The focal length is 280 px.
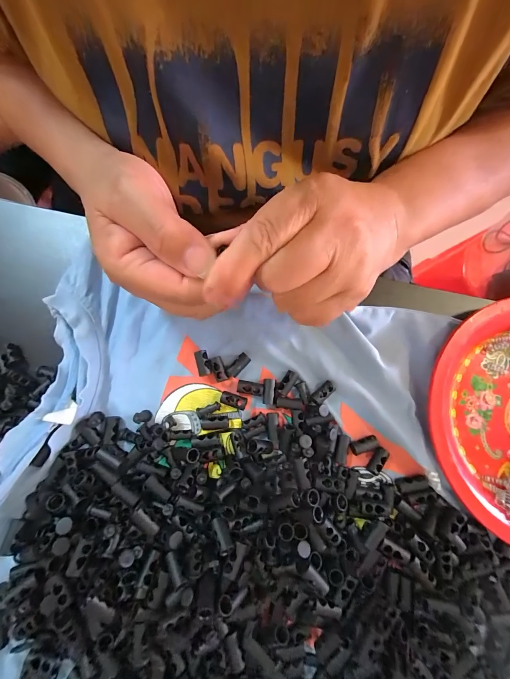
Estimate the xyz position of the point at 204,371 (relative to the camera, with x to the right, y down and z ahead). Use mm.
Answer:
(-35, 22, 200)

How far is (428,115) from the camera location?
173 millimetres

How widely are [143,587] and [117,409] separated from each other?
105 millimetres

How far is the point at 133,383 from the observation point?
0.671ft

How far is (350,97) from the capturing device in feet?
0.527

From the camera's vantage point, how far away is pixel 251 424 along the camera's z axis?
196mm

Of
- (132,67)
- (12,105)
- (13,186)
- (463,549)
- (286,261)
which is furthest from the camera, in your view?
(13,186)

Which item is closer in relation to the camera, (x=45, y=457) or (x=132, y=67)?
(x=132, y=67)

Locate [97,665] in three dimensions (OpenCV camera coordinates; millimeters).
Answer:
(-88, 182, 159)

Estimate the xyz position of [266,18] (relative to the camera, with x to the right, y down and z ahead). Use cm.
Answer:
(0.6, -16.5, 14.6)

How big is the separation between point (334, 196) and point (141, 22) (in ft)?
0.417

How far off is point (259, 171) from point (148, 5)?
9.0cm

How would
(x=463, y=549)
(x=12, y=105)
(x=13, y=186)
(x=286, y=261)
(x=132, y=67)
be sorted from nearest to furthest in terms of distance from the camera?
1. (x=286, y=261)
2. (x=132, y=67)
3. (x=463, y=549)
4. (x=12, y=105)
5. (x=13, y=186)

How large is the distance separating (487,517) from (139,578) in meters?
0.215

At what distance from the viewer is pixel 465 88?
164 millimetres

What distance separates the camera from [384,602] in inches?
6.69

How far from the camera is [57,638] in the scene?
159 mm

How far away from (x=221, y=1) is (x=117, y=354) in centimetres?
20.8

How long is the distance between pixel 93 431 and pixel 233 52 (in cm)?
24.1

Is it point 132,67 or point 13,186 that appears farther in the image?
point 13,186

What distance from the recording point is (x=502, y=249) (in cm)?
54.4

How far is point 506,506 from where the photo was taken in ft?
0.608

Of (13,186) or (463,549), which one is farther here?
(13,186)
